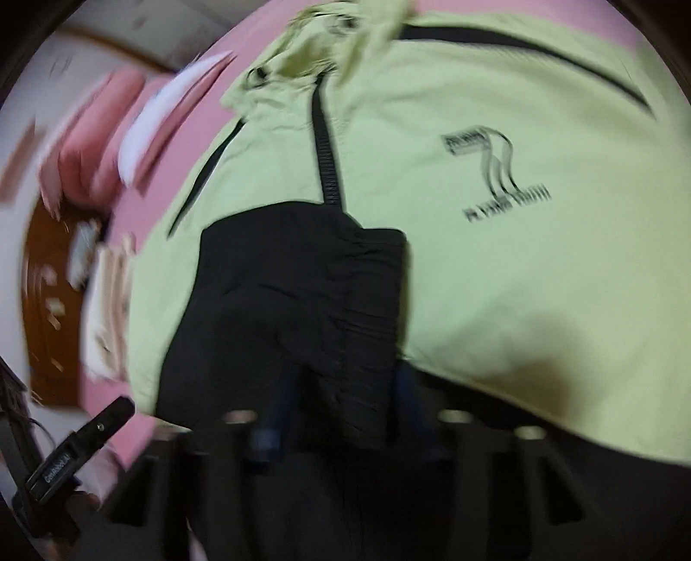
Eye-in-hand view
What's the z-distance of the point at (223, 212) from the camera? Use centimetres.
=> 21.3 cm.
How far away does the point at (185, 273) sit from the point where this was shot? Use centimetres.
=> 22.5 cm.
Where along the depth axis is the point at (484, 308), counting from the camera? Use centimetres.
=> 11.0 cm.
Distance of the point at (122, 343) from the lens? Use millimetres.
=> 345 mm.
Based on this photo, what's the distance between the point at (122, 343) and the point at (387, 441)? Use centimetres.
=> 47.9 cm.
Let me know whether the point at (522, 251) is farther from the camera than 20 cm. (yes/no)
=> No.
